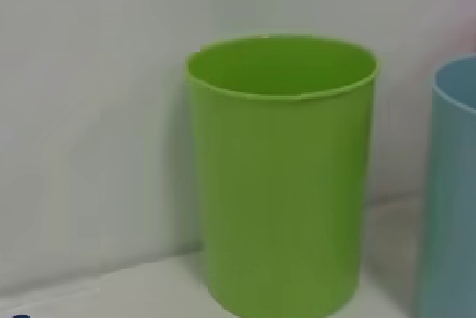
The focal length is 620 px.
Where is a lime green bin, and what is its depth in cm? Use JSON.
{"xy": [279, 149], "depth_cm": 47.2}
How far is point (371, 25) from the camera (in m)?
0.629
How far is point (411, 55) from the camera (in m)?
0.662
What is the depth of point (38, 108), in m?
0.538
